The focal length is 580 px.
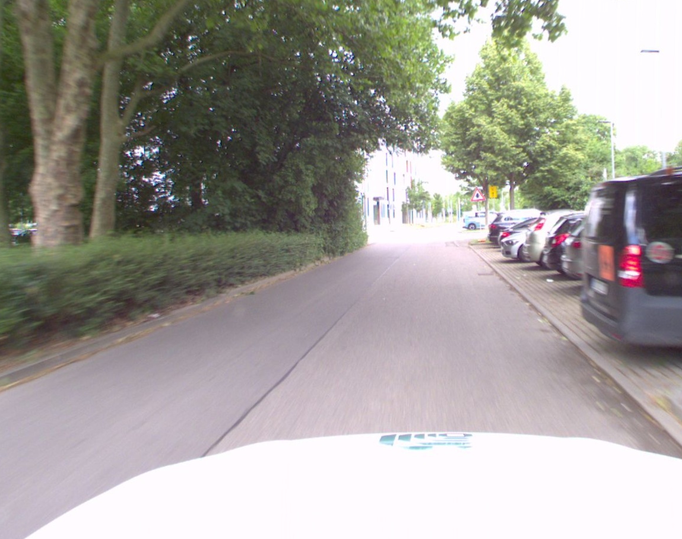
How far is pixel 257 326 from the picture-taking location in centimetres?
849

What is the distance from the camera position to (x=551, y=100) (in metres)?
27.2

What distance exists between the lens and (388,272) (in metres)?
15.7

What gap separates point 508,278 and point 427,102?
7.85 m

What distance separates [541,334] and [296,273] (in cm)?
1013

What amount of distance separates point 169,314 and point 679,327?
7034mm

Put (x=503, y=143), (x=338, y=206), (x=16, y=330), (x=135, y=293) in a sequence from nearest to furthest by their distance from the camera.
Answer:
(x=16, y=330) < (x=135, y=293) < (x=338, y=206) < (x=503, y=143)

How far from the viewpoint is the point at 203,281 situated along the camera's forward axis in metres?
10.8

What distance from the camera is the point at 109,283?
7.95 m

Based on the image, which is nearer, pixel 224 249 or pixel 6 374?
pixel 6 374

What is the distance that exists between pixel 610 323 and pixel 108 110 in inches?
466

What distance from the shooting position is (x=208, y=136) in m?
16.0

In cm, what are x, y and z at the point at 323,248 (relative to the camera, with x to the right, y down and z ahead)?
(-52, -77, 2020)

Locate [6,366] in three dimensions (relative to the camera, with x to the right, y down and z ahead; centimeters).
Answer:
(-327, 91, 634)

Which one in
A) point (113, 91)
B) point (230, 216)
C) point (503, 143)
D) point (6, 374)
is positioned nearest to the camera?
point (6, 374)

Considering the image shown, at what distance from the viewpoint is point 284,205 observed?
17529mm

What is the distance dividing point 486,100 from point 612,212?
25.6 m

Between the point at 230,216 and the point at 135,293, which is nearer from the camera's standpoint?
the point at 135,293

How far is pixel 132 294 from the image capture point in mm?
8558

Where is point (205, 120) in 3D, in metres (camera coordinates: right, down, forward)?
(-3.26, -3.65, 14.44)

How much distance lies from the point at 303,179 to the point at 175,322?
30.3 ft

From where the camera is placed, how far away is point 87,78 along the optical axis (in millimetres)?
9410
